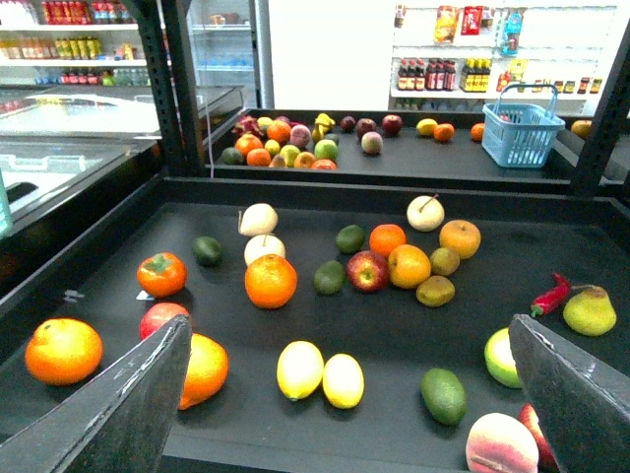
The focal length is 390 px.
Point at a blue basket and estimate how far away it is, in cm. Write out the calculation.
Position in the image: (522, 132)
Edge pixels: (484, 124), (564, 127)
Size in pixels = sqrt((564 - 484)^2 + (127 - 124)^2) = 80 px
True size ≈ 26.9 cm
Depth = focal length * true size / size in pixels = 390 * 26.9 / 80 = 131.1 cm
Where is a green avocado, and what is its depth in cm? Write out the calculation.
Position in the image: (444, 395)
Edge pixels: (425, 406), (464, 387)
Size in pixels = sqrt((464 - 425)^2 + (406 - 387)^2) = 43 px
True size ≈ 5.8 cm
Depth = focal length * true size / size in pixels = 390 * 5.8 / 43 = 52.6 cm
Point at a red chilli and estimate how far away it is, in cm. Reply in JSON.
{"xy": [549, 297], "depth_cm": 69.9}
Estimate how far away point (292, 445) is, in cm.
50.2
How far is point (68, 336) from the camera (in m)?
0.55
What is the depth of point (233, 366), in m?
0.61
